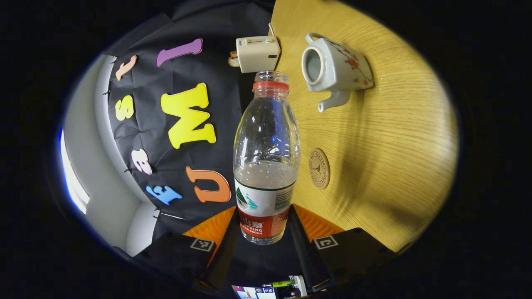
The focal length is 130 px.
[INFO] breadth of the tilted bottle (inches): 2.1
